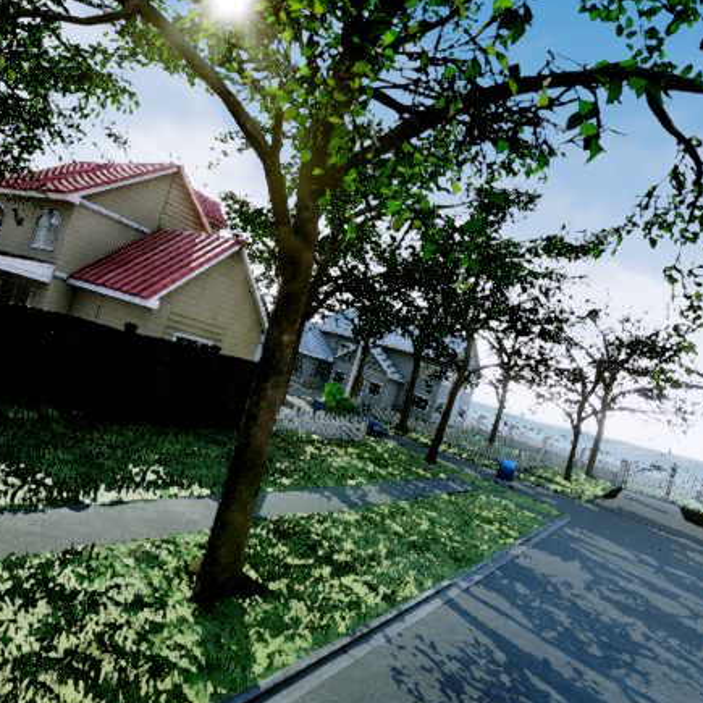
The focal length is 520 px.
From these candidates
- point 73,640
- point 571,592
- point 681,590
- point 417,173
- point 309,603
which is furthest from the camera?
point 681,590

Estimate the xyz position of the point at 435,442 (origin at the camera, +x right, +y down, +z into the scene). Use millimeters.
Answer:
(3723, 4168, 25022)

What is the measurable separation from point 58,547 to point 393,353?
153 ft

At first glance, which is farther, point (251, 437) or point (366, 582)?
point (366, 582)

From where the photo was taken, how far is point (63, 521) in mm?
6763

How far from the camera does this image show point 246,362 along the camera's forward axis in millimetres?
16017

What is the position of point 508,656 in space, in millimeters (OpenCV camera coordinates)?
(2150, 4318, 7880)

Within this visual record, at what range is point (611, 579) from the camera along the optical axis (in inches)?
576

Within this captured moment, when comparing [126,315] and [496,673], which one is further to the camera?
[126,315]

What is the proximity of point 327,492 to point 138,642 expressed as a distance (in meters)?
8.39

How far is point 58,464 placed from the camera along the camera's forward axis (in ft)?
28.1

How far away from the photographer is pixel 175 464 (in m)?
10.9

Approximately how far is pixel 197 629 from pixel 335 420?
52.6 feet

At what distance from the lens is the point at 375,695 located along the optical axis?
19.0 ft

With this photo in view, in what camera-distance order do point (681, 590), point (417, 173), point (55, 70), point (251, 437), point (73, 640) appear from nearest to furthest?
1. point (417, 173)
2. point (73, 640)
3. point (251, 437)
4. point (55, 70)
5. point (681, 590)

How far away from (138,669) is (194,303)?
1539 centimetres

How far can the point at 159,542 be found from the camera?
23.5 feet

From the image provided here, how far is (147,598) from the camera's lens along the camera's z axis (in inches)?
222

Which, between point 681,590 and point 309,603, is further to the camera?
point 681,590

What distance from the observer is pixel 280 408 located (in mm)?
18190

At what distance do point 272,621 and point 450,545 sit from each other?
7.00 metres

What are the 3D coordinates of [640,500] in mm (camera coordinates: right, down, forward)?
(21880, 11356, 43724)

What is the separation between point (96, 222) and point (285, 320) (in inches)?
661
